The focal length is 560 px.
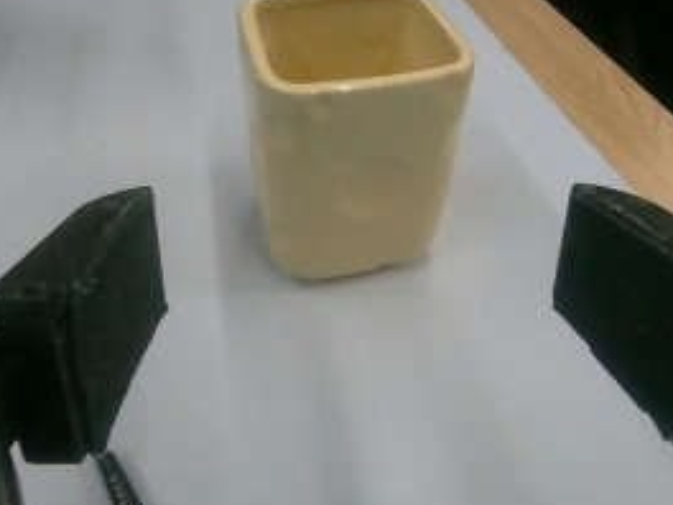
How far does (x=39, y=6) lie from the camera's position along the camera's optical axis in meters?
0.46

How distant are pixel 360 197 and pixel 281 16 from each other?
0.09 meters

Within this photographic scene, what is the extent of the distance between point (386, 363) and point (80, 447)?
0.592 feet

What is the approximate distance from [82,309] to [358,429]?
171 mm

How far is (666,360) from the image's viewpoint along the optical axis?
7.7 centimetres

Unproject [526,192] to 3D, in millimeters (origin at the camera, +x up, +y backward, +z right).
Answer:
(35, -322, 110)

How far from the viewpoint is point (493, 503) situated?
0.21 metres

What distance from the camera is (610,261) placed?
87mm

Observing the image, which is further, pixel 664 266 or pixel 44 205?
pixel 44 205

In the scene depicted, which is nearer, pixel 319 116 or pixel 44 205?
pixel 319 116

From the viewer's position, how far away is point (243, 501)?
204 millimetres

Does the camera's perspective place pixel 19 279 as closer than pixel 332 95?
Yes

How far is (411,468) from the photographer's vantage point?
21.5cm

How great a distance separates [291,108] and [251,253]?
109 mm

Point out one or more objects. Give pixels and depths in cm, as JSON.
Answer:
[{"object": "cup", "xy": [355, 123], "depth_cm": 19.9}]

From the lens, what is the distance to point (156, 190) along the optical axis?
1.031 ft

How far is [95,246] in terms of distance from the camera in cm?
7.8

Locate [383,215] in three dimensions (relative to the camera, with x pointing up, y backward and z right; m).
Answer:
(0.016, -0.240, 0.020)
